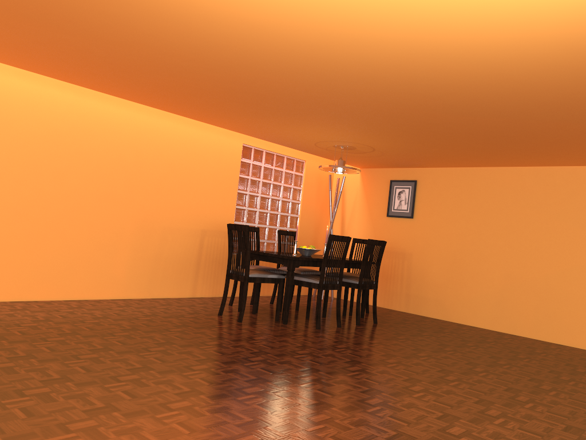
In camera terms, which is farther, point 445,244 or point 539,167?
point 445,244

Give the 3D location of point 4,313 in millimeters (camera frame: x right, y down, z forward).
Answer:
(-2007, 652, 3535)

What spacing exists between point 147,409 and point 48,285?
2608 millimetres

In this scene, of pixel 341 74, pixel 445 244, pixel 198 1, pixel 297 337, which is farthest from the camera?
pixel 445 244

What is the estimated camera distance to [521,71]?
2585mm

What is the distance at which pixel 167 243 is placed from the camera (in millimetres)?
5032

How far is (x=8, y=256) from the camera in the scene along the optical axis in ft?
13.0

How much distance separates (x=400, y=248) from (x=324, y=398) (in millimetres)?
3868

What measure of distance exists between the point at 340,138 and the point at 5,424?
3688mm

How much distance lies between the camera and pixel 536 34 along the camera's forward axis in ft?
7.05

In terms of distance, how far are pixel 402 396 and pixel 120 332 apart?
73.2 inches

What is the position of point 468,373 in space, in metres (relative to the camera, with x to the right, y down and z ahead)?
(1.13, 0.98, 3.25)

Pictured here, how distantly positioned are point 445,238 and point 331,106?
2714 mm

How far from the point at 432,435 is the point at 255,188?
411 cm

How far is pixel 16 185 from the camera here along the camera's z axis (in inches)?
157

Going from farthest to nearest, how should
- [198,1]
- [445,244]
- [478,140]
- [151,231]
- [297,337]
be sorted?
1. [445,244]
2. [151,231]
3. [478,140]
4. [297,337]
5. [198,1]

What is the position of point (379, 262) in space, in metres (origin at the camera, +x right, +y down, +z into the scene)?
(0.83, 0.41, 4.89)

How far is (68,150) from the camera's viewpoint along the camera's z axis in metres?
4.26

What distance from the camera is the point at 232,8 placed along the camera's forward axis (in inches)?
87.1

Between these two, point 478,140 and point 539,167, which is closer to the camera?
point 478,140

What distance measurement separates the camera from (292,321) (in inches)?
177

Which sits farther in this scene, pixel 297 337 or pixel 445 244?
pixel 445 244

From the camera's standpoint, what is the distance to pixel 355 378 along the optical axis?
9.34 ft
